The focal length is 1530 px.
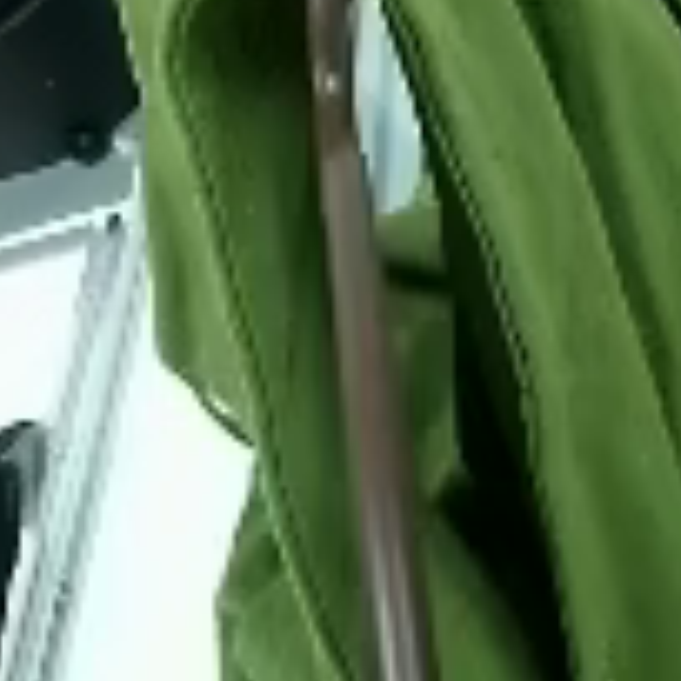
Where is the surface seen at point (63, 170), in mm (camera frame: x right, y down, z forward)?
(-133, -82, 734)

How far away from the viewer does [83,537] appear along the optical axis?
1.892 ft

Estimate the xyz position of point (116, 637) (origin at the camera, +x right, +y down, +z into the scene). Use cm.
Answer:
(-7.8, 10.3, 53.7)

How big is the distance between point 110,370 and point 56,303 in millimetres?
63

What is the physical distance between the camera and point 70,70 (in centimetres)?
70.8

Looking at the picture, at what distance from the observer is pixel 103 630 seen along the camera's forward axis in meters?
0.54

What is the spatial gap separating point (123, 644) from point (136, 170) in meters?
0.25

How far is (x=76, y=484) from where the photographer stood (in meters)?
0.60

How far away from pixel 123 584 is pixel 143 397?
0.09m

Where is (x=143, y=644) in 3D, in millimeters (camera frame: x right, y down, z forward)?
(-67, 104, 530)

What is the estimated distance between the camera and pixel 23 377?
2.153 ft

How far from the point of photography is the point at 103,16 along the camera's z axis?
28.20 inches

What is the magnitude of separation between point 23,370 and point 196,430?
0.366ft

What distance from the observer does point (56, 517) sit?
0.59 metres

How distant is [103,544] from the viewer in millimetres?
569

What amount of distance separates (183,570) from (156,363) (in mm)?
109

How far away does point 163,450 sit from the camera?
0.59 metres
